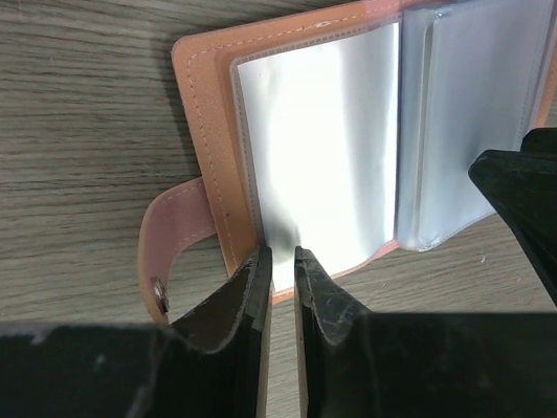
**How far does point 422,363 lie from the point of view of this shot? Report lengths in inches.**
Somewhere near 1.2 inches.

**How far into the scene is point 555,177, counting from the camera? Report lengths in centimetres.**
12.8 centimetres.

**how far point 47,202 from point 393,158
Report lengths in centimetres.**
Best guess: 11.6 centimetres.

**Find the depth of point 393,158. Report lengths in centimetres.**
Roughly 15.5 centimetres.

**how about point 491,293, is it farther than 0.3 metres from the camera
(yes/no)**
no

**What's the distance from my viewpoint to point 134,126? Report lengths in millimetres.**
That's 116 millimetres.

